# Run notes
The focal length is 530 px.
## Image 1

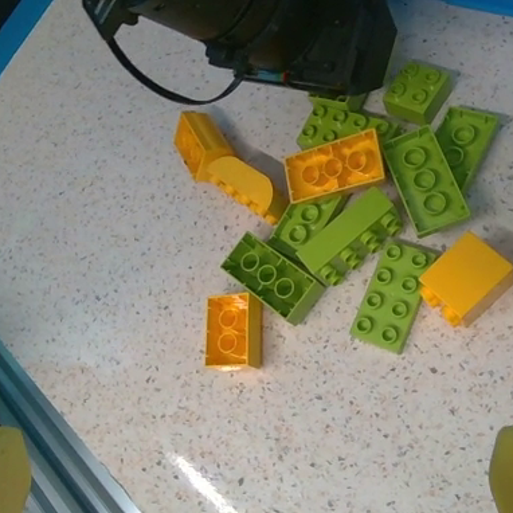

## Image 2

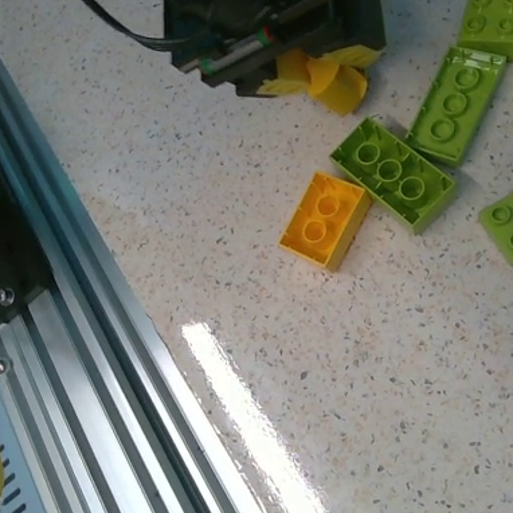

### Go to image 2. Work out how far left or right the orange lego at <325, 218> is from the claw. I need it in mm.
right: 39 mm

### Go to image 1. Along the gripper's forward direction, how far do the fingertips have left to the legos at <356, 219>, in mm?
227 mm

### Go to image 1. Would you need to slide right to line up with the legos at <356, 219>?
yes

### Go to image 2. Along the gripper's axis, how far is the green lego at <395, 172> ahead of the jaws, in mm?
216 mm

